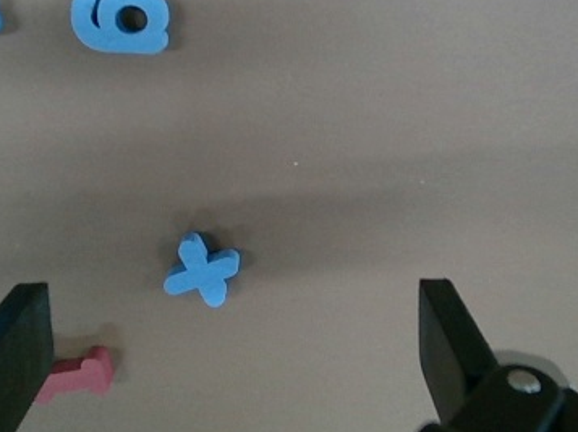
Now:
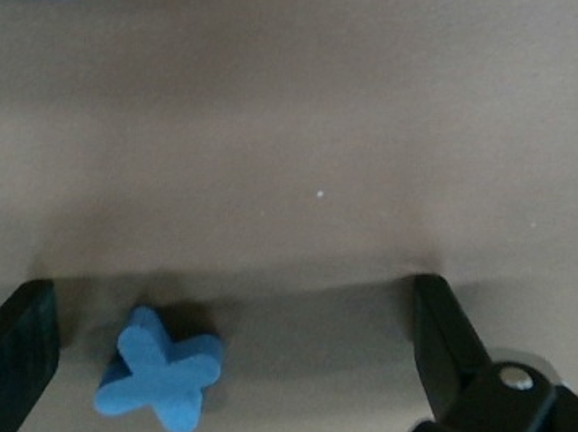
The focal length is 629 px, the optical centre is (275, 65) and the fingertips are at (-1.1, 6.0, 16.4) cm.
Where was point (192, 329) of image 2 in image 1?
[220, 245]
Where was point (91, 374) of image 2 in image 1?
[162, 270]
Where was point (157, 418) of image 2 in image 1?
[201, 296]
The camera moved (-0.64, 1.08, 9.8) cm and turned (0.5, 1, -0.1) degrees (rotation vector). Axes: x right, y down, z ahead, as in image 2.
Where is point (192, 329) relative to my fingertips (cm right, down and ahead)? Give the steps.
Match in image 1: (220, 245)
Lens distortion: small
With the camera's turn undone = (220, 245) rotated by (-0.5, -1, 0.1) degrees = (208, 251)
Parallax in y = 251 - 329 = -78 px
Pixels from centre = 251 - 65 = 186 px
Depth = (focal length * move down - pixels from centre * move ahead) / parallax = (629 * 1.08 - 186 * 9.8) / (-78) = (679.32 - 1822.8) / (-78) = -1143.48 / (-78) = 14.7 cm
Right of the camera = (x - centre x) * depth / focal length = (192 - 275) * 14.7 / 629 = -1.9 cm
Down from the camera = (y - centre y) * depth / focal length = (329 - 65) * 14.7 / 629 = 6.2 cm
Offset = (right, down, depth) - fingertips = (-1.9, 6.2, 14.7) - (-1.1, 6.0, 16.4) = (-0.8, 0.2, -1.7) cm
Would the fingertips close on that exact spot? yes
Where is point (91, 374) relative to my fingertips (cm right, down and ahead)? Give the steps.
Match in image 1: (162, 270)
Lens distortion: small
With the camera's turn undone = (162, 270) rotated by (-0.5, -1, 0.1) degrees = (150, 277)
Parallax in y = 277 - 374 = -97 px
Pixels from centre = 277 - 65 = 212 px
Depth = (focal length * move down - pixels from centre * move ahead) / parallax = (629 * 1.08 - 212 * 9.8) / (-97) = (679.32 - 2077.6) / (-97) = -1398.28 / (-97) = 14.4 cm
Right of the camera ~ -4.3 cm
Down from the camera ~ 7.2 cm
Offset = (right, down, depth) - fingertips = (-4.3, 7.2, 14.4) - (-1.1, 6.0, 16.4) = (-3.2, 1.2, -2.0) cm
Would the fingertips close on that exact spot? maybe
